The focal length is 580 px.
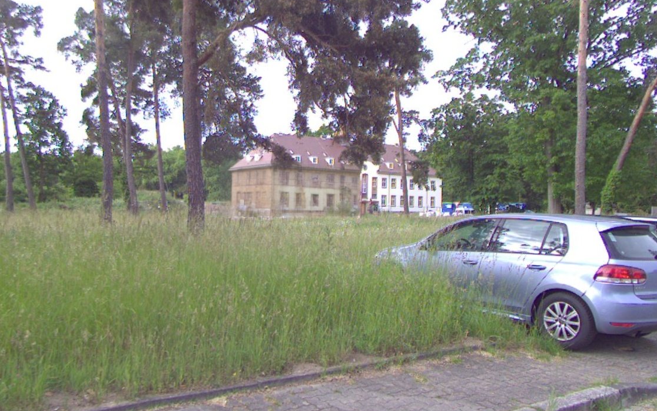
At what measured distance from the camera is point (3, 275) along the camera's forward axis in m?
4.41

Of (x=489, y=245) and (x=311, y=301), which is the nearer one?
(x=311, y=301)

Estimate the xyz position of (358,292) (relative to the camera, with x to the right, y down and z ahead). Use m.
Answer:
(0.31, 0.90, 6.32)

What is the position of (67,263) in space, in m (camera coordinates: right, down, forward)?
(-2.29, 0.49, 4.83)

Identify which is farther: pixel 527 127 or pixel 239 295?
pixel 527 127

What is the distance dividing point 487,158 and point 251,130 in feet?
239

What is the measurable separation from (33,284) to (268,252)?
239 cm

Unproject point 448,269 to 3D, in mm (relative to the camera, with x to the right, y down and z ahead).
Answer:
(1415, 734, 7231)

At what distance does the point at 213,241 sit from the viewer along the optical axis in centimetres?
565

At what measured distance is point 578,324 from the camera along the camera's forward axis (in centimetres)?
679

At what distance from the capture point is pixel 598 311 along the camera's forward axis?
665 centimetres

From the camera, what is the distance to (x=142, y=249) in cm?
503

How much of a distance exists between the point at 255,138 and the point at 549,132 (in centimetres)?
4945

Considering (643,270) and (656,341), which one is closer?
(643,270)

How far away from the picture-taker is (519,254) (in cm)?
739

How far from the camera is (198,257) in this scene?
17.9 ft

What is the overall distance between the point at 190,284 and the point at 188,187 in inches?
390

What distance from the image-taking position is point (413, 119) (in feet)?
214

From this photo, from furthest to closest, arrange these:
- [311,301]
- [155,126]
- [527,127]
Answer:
1. [527,127]
2. [155,126]
3. [311,301]

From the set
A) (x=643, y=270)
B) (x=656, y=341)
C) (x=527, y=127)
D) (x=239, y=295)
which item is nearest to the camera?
(x=239, y=295)

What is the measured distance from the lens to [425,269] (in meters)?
6.69

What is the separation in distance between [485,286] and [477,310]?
0.57 metres

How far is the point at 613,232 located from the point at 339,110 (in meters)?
6.74
